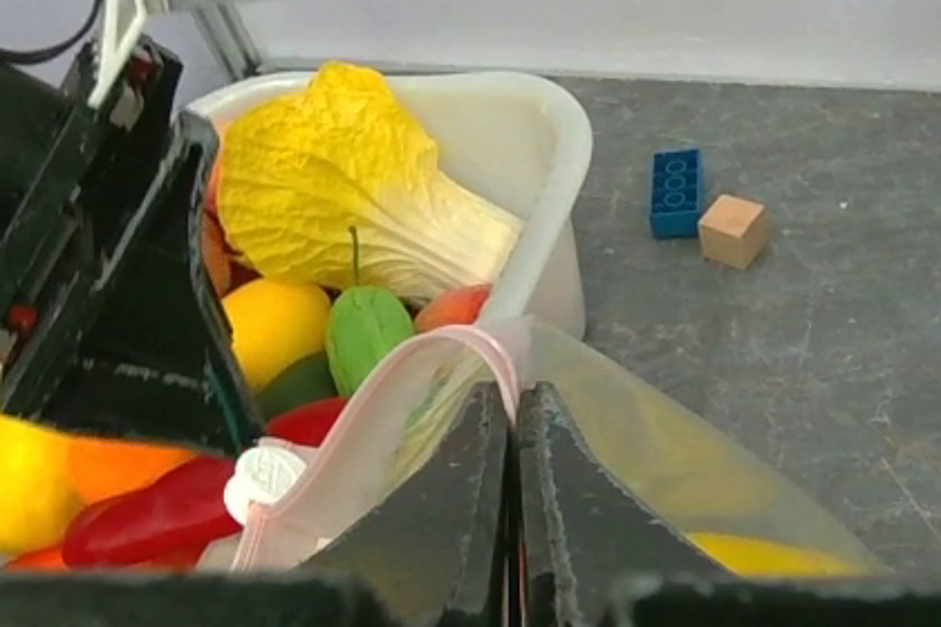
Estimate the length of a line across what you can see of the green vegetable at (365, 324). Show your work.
Physical span ≈ 4.4 cm
Endpoints: (329, 360), (395, 296)
Apparent span = √((395 − 329)² + (360 − 296)²) = 92 px
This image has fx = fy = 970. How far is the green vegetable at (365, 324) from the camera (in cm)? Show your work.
Distance = focal length × physical span / apparent span = 970 × 4.4 / 92 = 46.4 cm
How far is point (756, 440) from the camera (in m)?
0.502
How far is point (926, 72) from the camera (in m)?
0.672
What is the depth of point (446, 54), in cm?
86.6
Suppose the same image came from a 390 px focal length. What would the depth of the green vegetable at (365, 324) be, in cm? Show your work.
Distance = focal length × physical span / apparent span = 390 × 4.4 / 92 = 18.7 cm
